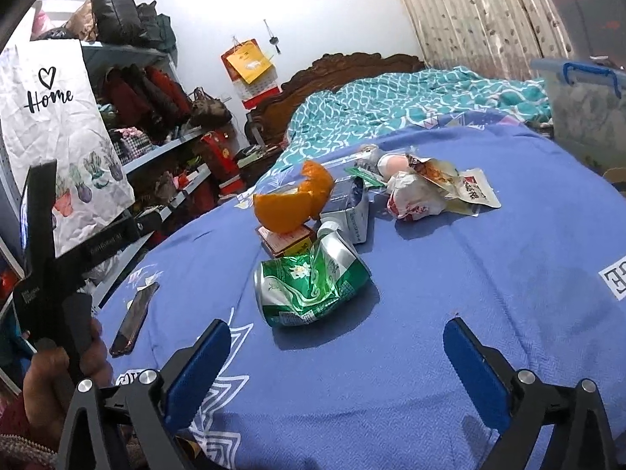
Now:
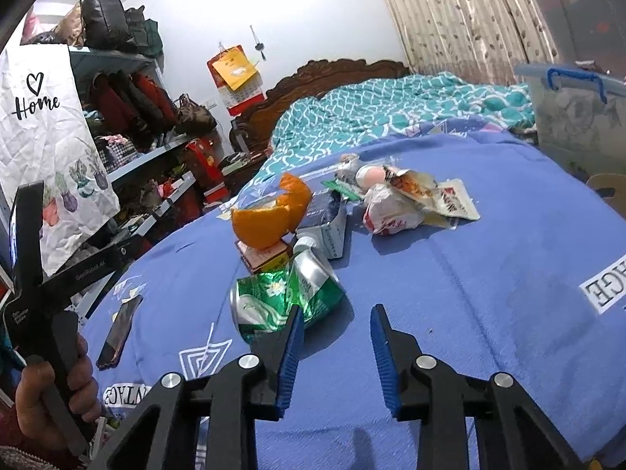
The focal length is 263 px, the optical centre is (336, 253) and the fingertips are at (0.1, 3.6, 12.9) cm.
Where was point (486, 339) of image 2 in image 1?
[511, 321]
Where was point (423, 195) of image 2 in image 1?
[446, 182]
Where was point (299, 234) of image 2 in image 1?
[323, 218]
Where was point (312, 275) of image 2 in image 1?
[339, 256]
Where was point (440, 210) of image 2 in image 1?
[462, 197]
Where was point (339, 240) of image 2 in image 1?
[363, 226]
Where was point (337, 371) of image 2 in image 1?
[363, 353]
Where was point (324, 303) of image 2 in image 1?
[351, 284]
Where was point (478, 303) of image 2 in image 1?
[502, 287]
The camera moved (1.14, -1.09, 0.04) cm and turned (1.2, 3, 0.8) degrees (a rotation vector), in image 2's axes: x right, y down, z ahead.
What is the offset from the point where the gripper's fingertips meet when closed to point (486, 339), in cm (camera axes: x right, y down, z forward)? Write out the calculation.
Match in image 1: (511, 321)
Lens distortion: too large to triangulate
Estimated depth ≈ 16.3 cm
Right of the camera ≈ 11.1 cm
Down from the camera ≈ 6.4 cm
Offset = (right, down, depth) − fingertips = (11.1, 6.4, 16.3) − (0.1, 3.6, 12.9) = (11.0, 2.8, 3.4) cm
If I closed now, would that point be between the fingertips? no
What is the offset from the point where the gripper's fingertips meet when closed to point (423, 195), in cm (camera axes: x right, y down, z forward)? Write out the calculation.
Match in image 1: (446, 182)
Lens distortion: small
Corrected for the turn = (446, 182) rotated by (-1.2, -3, -0.8) degrees = (429, 188)
Parallax in y = 188 − 195 = -7 px, too small to triangulate
Estimated depth ≈ 28.7 cm
Right of the camera ≈ 10.1 cm
Down from the camera ≈ -6.8 cm
Offset = (right, down, depth) − fingertips = (10.1, -6.8, 28.7) − (0.1, 3.6, 12.9) = (10.0, -10.4, 15.8) cm
If I closed now, would that point be between the fingertips? no
